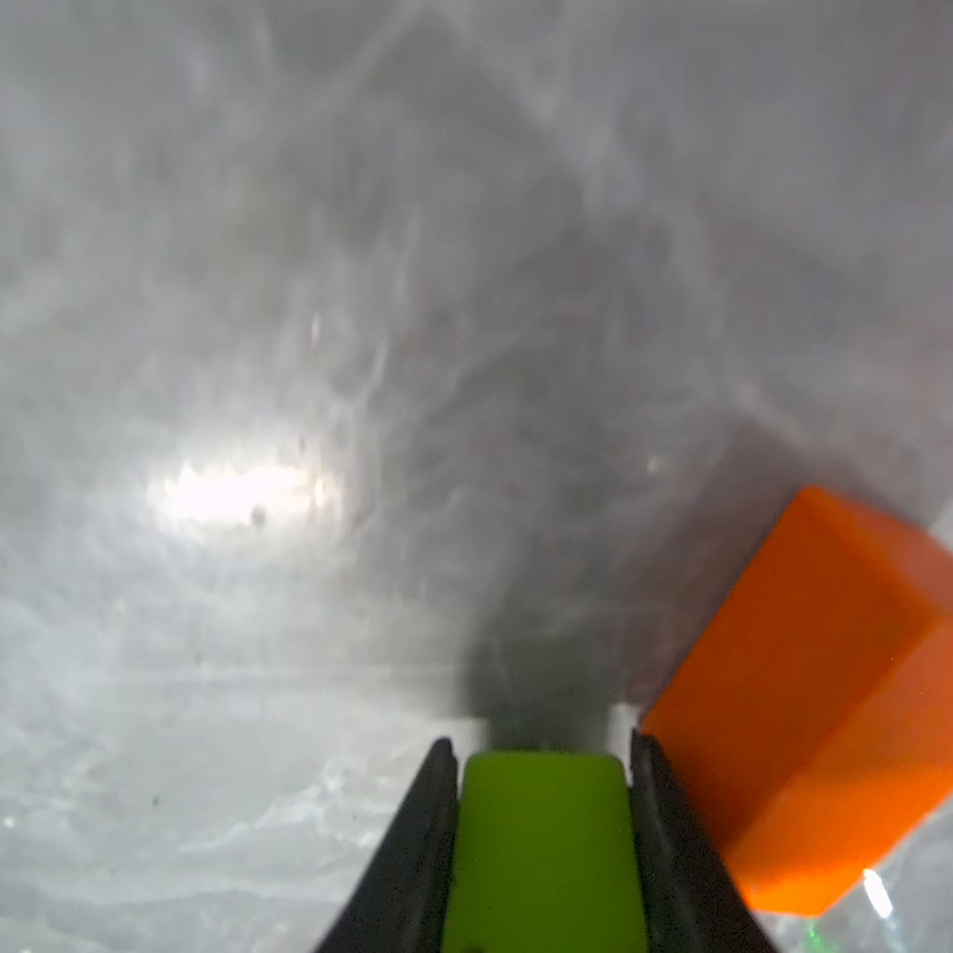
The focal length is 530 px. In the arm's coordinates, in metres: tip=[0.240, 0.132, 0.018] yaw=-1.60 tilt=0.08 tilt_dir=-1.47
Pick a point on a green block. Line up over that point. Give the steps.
Green block: at (545, 862)
Spot straight below the gripper: (517, 711)
Gap right in the picture ≈ 0.002 m
Gap up in the picture ≈ 0.010 m, after correcting for the viewing angle (in raw pixels, the point is below the landing spot)
Picture right, in the arm's axes = (cos(yaw), sin(yaw)) = (cos(-1.60), sin(-1.60)) = (-0.029, -1.000)
Picture up, in the arm's axes = (-sin(yaw), cos(yaw)) = (1.000, -0.029)
Move = gap right * picture right + gap up * picture up = 0.002 * (-0.029, -1.000) + 0.010 * (1.000, -0.029) = (0.010, -0.002) m
Target = tip + move = (0.240, 0.132) + (0.010, -0.002) = (0.250, 0.130) m
Distance to move = sqrt(0.010^2 + (-0.002)^2) = 0.010 m
Already lined up (within 0.02 m)? 0.010 < 0.02, so yes
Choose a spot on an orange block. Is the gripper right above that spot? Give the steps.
Orange block: at (863, 677)
Spot straight below the gripper: (517, 711)
Gap right in the picture ≈ 0.042 m
Gap up in the picture ≈ 0.036 m
Picture right, in the arm's axes = (cos(yaw), sin(yaw)) = (cos(-1.60), sin(-1.60)) = (-0.029, -1.000)
Picture up, in the arm's axes = (-sin(yaw), cos(yaw)) = (1.000, -0.029)
Move = gap right * picture right + gap up * picture up = 0.042 * (-0.029, -1.000) + 0.036 * (1.000, -0.029) = (0.035, -0.043) m
Target = tip + move = (0.240, 0.132) + (0.035, -0.043) = (0.275, 0.089) m
Distance to move = sqrt(0.035^2 + (-0.043)^2) = 0.055 m
Lined up (within 0.02 m)? 0.055 >= 0.02, so no
